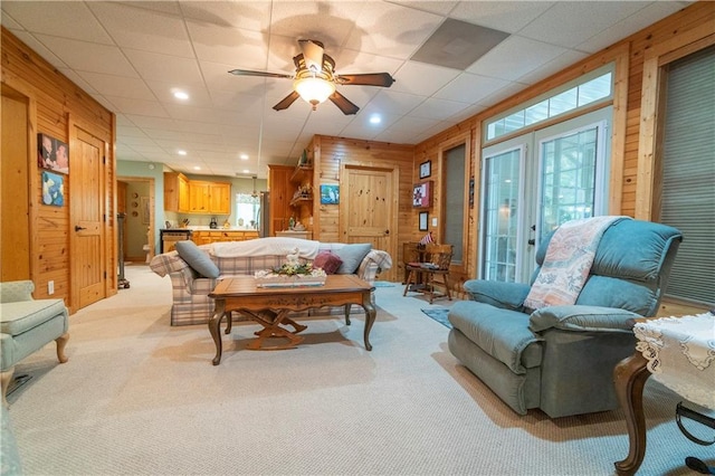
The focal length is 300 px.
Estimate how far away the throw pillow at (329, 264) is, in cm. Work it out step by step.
Opposite edges: (315, 256), (339, 269)
True size ≈ 32.3 cm
Size in the image = √((339 − 315)² + (269 − 256)²) = 27 px
Distance = focal length × true size ÷ size in the image = 300 × 32.3 ÷ 27 = 358.9 cm
